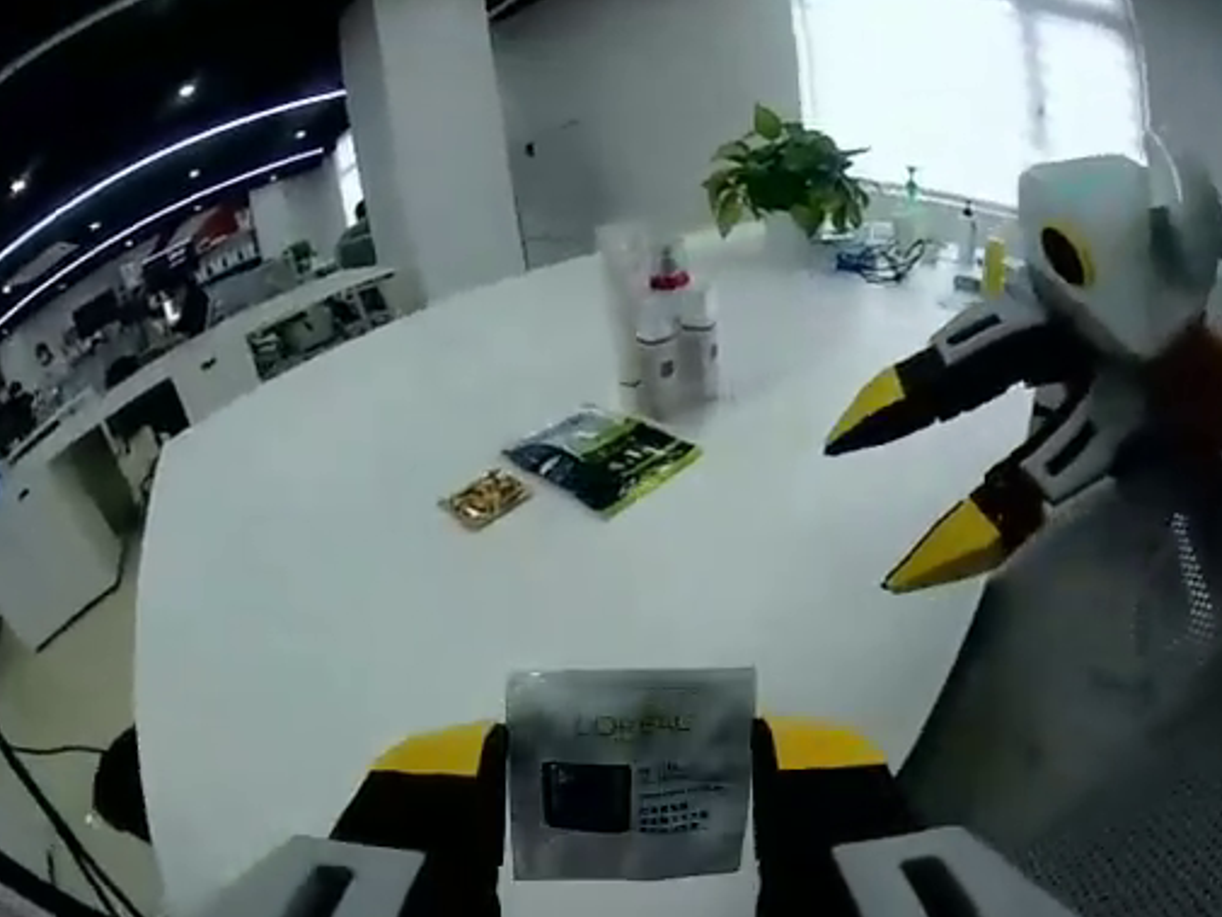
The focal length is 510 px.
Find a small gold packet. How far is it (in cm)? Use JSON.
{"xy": [497, 489], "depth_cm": 41.6}
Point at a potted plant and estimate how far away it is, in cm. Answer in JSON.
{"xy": [787, 168], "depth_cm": 86.8}
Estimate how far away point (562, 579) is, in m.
0.325
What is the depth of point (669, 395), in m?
0.472
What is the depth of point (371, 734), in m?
0.235
